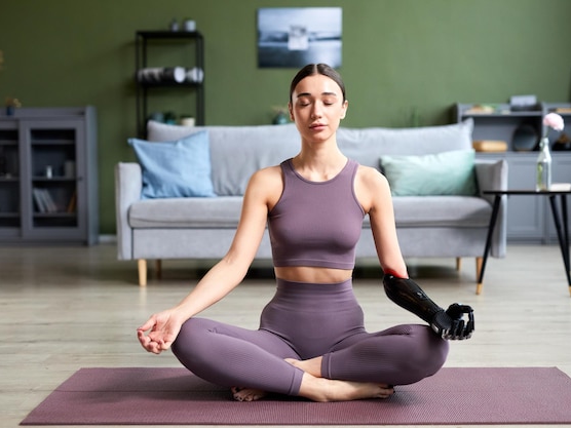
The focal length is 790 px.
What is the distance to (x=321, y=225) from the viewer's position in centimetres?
194

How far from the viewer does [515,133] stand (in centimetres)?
648

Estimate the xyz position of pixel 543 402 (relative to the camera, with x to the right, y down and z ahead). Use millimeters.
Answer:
(616, 451, 1872)

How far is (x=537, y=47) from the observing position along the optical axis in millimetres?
6565

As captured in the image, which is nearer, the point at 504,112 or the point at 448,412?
the point at 448,412

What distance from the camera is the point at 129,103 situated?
6.68 meters

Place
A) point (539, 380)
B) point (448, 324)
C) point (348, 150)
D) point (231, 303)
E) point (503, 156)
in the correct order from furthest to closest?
point (503, 156) → point (348, 150) → point (231, 303) → point (539, 380) → point (448, 324)

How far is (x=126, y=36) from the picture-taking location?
6652 mm

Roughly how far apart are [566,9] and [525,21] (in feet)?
1.14

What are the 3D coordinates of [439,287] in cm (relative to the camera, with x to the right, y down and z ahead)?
(77, 37, 396)

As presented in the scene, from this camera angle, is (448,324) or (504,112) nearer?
(448,324)

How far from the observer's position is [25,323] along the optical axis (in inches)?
120

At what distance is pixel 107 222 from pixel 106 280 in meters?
2.49

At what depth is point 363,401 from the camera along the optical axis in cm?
188

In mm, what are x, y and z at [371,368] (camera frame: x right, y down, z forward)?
(200, 361, 1831)

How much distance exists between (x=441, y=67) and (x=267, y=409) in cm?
525

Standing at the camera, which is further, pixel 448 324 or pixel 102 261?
pixel 102 261

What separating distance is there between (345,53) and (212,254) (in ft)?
10.1

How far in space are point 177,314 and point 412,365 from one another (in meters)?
0.55

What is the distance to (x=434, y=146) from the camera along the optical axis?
4755 mm

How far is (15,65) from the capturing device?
6.72 metres

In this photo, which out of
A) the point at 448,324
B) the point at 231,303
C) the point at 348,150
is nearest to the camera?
the point at 448,324

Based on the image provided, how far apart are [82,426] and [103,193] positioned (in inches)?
204
